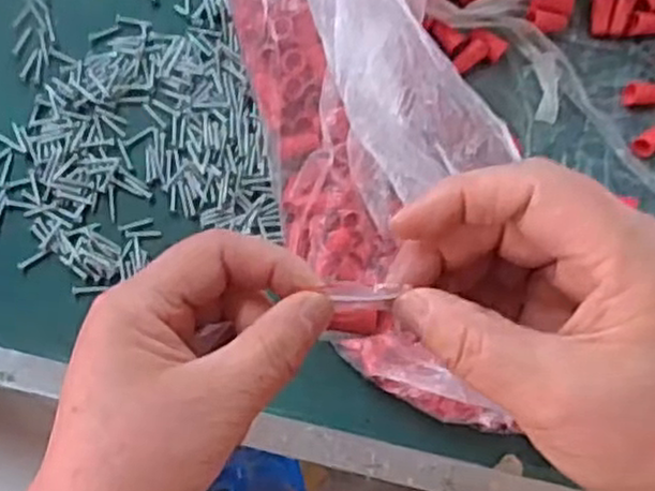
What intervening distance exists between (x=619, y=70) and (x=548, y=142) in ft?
0.194

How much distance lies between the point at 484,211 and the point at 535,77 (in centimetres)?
25.7

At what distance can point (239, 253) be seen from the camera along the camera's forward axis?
26.1 centimetres

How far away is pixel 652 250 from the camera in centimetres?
24.6

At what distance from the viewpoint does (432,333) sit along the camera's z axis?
26.0cm

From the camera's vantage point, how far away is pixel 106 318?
24.3 centimetres

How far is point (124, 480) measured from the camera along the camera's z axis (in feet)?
0.727

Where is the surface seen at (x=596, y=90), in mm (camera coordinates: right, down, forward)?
(145, -83, 497)

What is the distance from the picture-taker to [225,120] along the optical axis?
0.443 metres

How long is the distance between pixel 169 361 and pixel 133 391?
0.016 meters

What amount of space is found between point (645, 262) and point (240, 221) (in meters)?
0.235

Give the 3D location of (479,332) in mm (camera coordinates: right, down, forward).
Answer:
(44, 28, 251)

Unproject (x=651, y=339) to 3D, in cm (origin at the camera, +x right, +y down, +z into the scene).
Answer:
(8.8, 2.8, 24.0)

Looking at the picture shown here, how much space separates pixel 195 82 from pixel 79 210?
0.318ft

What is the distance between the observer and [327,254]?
0.419 m

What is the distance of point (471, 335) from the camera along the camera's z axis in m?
0.250

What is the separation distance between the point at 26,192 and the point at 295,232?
151 mm

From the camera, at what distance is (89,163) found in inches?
16.70
